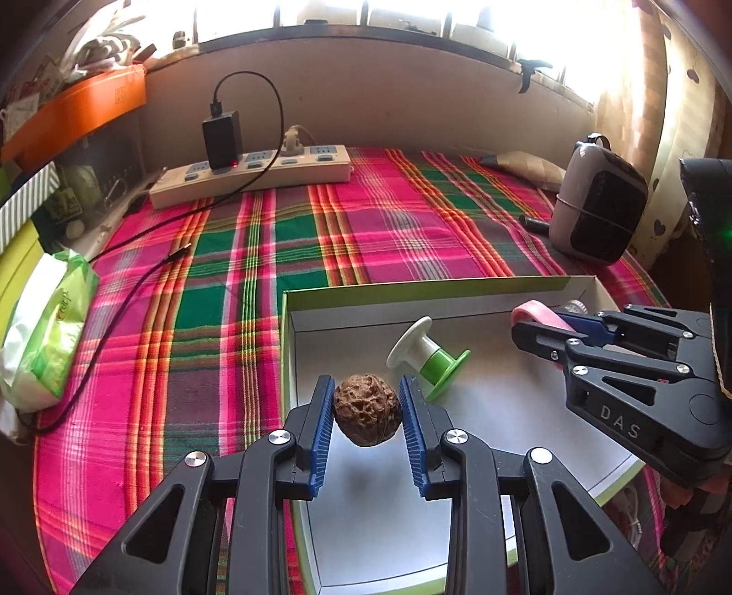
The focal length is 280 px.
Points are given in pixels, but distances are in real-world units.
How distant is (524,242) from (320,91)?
0.37 m

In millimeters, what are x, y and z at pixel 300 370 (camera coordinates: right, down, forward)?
(-36, 32, 150)

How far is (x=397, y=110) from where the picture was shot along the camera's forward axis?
0.38 meters

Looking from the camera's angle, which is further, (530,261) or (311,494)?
(530,261)

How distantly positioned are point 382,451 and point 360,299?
81 millimetres

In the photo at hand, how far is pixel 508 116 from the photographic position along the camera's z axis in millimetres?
392

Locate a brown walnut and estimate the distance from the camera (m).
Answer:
(367,415), 0.101 m

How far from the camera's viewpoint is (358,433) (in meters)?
0.10

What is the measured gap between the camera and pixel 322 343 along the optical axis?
16.2 centimetres

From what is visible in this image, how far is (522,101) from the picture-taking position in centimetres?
36.6

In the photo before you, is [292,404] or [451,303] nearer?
[292,404]

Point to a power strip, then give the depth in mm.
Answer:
(311, 172), 288 mm

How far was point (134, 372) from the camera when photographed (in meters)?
0.14

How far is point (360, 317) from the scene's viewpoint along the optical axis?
0.16 metres

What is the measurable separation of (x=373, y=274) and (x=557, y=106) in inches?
22.88

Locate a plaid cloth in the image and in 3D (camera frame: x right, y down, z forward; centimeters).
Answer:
(366, 229), at (0.0, -7.3, 24.2)

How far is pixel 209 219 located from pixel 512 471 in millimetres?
307

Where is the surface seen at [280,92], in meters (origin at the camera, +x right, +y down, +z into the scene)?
(-0.135, -0.346, 0.331)

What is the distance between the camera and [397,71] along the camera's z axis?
0.33 meters

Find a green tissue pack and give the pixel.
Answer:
[46,330]

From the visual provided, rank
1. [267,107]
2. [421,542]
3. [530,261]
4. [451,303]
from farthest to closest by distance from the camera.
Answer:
[267,107], [530,261], [451,303], [421,542]
